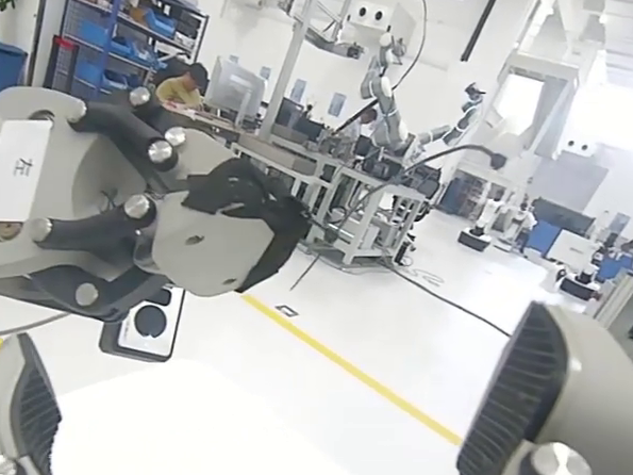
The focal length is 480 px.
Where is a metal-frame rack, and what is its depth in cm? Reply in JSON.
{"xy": [122, 23], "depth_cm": 478.8}
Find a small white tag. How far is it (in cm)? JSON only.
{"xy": [18, 161], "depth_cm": 16.4}
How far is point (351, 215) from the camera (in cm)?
437.4
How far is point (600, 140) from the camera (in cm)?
619.0
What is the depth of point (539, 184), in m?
6.634
